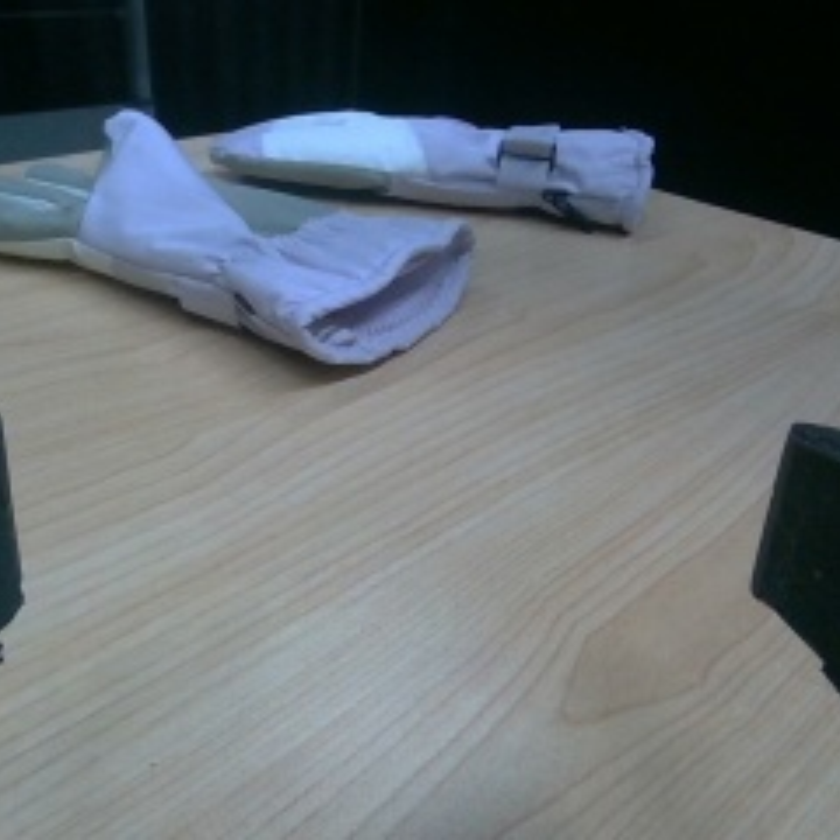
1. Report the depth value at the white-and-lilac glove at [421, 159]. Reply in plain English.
Depth: 16.4 in.
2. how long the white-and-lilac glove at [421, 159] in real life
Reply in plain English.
around 9.5 in
